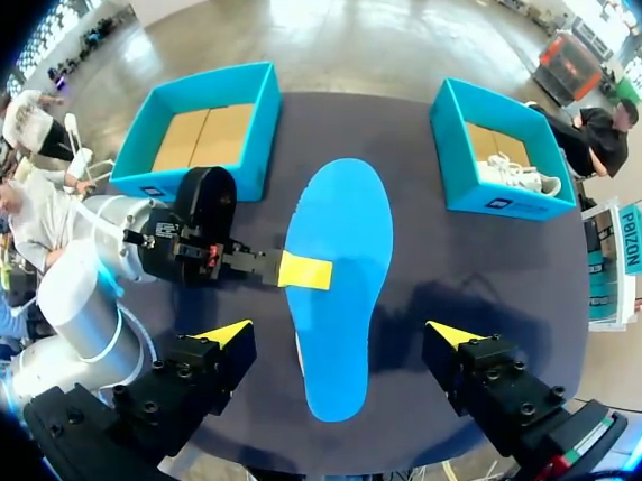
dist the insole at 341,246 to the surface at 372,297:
0.049 m
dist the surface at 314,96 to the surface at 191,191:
0.520 m
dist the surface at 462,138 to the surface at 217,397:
0.511 m
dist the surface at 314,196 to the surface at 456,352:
0.161 m
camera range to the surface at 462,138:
0.373 m
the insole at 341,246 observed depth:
0.189 m
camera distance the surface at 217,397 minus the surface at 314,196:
-0.136 m
